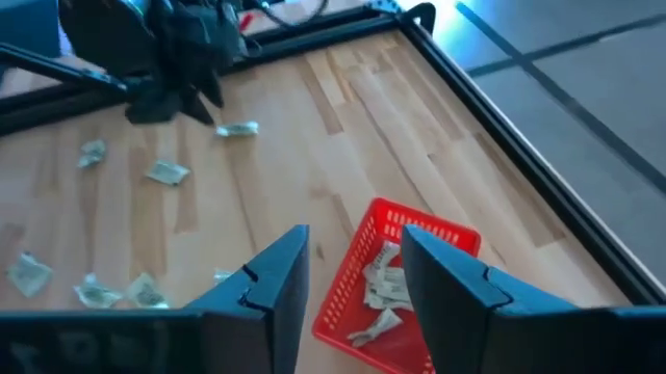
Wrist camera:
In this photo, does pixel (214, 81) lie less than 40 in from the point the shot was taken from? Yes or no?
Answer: yes
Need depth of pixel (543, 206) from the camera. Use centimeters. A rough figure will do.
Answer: 40 cm
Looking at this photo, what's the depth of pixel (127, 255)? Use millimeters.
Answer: 403 mm
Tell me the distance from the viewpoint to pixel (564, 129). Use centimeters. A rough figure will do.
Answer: 155 cm
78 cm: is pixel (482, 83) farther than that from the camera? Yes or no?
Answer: yes
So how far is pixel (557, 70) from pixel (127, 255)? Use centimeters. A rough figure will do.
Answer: 212 cm
